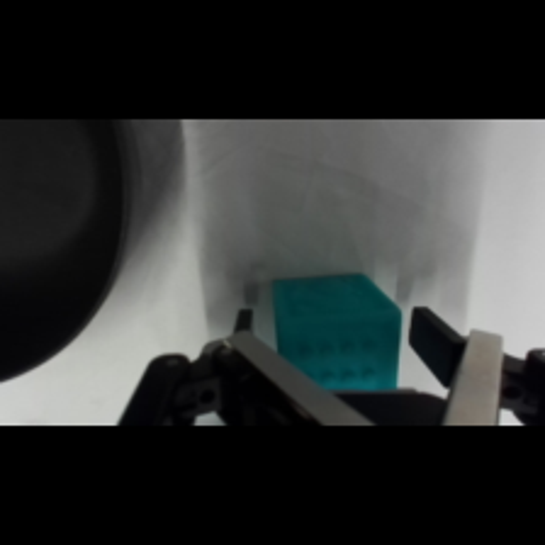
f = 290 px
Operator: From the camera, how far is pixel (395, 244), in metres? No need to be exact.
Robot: 0.16
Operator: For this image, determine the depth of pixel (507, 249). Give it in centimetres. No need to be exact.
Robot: 16
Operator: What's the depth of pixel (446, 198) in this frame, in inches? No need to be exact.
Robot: 6
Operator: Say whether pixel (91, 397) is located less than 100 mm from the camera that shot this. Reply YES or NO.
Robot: NO
